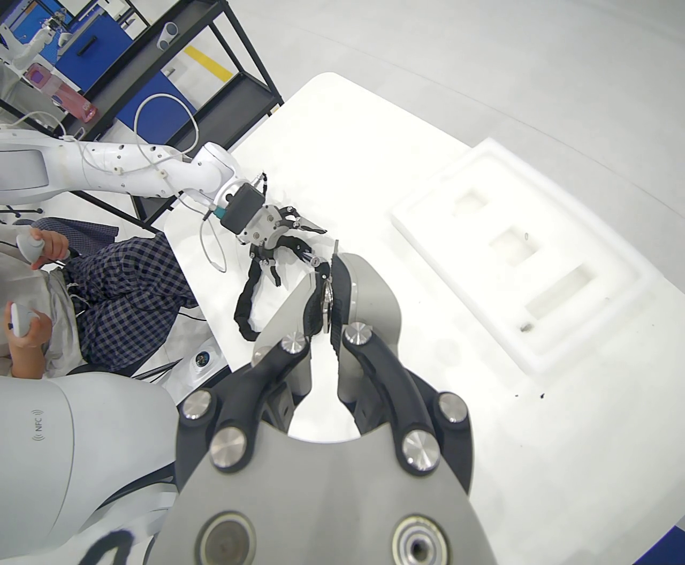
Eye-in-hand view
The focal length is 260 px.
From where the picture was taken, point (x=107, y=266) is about 63.8 cm away.
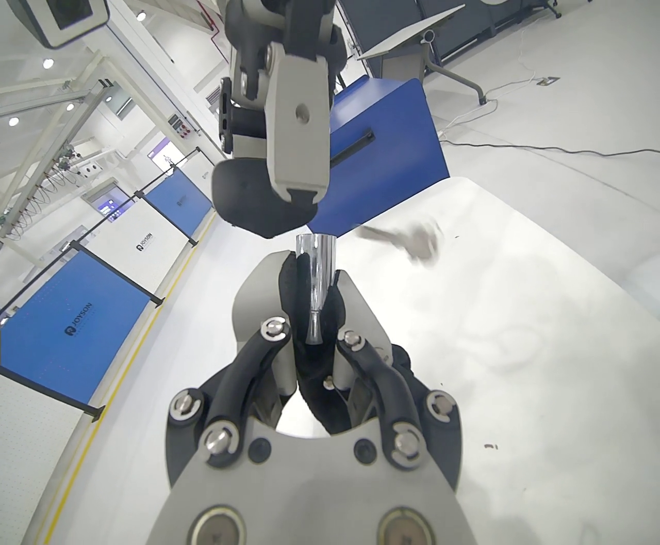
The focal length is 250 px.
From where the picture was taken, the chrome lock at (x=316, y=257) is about 10.8 cm away.
